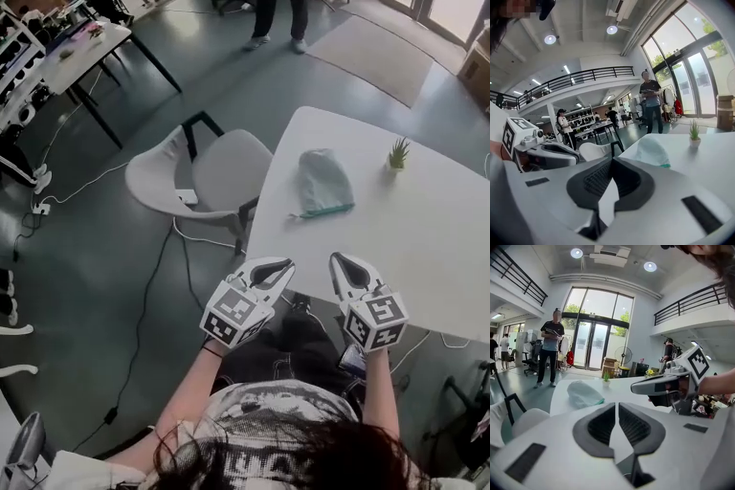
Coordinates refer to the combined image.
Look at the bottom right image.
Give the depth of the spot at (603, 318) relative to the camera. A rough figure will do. ~3.2 m
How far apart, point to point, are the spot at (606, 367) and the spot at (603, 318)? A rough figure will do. ~2.5 m
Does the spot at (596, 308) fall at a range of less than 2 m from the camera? No
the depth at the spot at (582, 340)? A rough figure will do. ~3.4 m
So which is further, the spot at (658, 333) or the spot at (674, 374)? The spot at (658, 333)
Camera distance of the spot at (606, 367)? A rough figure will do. ~3.0 m
